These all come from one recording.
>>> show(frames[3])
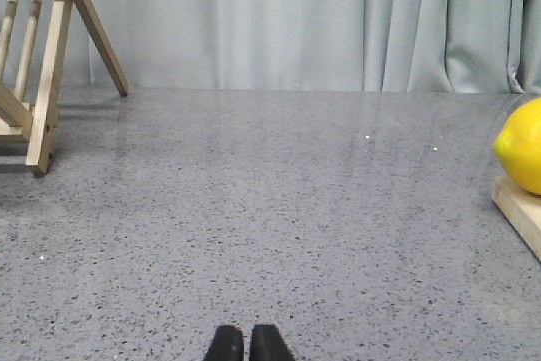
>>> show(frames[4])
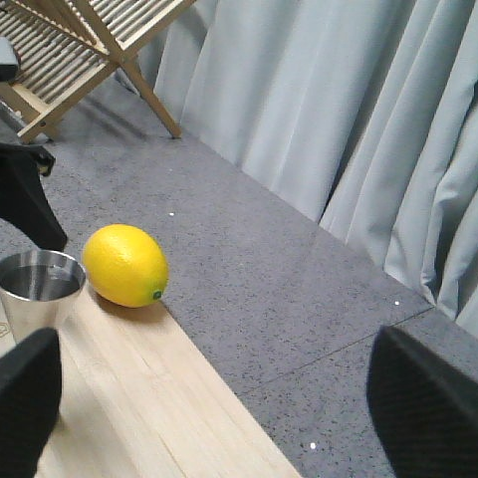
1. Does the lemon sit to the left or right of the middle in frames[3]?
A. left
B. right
B. right
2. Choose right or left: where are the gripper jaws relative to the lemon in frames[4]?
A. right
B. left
A. right
